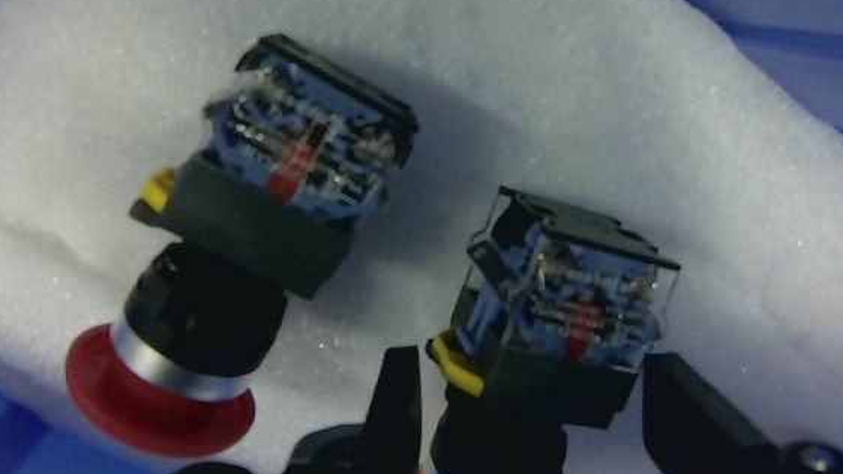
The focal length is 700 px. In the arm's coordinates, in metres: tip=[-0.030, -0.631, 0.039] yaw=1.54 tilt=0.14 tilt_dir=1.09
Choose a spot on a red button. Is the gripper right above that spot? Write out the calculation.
Red button: pixel (272, 225)
Where the gripper would land: (532, 385)
Error right in the image ≈ -0.051 m
Error up in the image ≈ 0.046 m
Image right, in the arm's axes = (cos(yaw), sin(yaw)) = (cos(1.54), sin(1.54)) = (0.031, 1.000)
Image up, in the arm's axes = (-sin(yaw), cos(yaw)) = (-1.000, 0.031)
Move = error right × image right + error up × image up = -0.051 × (0.031, 1.000) + 0.046 × (-1.000, 0.031) = (-0.048, -0.050) m
Goal = tip + move = (-0.030, -0.631) + (-0.048, -0.050) = (-0.078, -0.681) m
Length of the move = √((-0.048)² + (-0.050)²) = 0.069 m
Lined up (within 0.02 m)? 0.069 ≥ 0.02, so no
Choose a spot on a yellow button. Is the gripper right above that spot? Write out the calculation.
Yellow button: pixel (458, 365)
Where the gripper would land: (532, 385)
Error right in the image ≈ -0.017 m
Error up in the image ≈ 0.013 m
Image right, in the arm's axes = (cos(yaw), sin(yaw)) = (cos(1.54), sin(1.54)) = (0.031, 1.000)
Image up, in the arm's axes = (-sin(yaw), cos(yaw)) = (-1.000, 0.031)
Move = error right × image right + error up × image up = -0.017 × (0.031, 1.000) + 0.013 × (-1.000, 0.031) = (-0.014, -0.017) m
Goal = tip + move = (-0.030, -0.631) + (-0.014, -0.017) = (-0.044, -0.648) m
Length of the move = √((-0.014)² + (-0.017)²) = 0.022 m
Lined up (within 0.02 m)? 0.022 ≥ 0.02, so no
